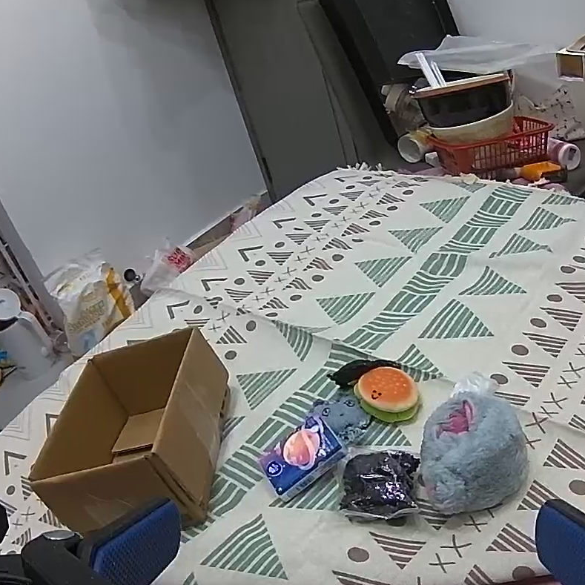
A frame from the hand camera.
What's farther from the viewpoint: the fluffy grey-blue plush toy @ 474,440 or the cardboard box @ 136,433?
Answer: cardboard box
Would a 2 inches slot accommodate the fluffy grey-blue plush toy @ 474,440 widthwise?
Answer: No
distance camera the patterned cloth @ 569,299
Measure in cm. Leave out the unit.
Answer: 55.2
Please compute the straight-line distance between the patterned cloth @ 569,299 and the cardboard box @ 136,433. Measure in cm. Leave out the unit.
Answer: 48.9
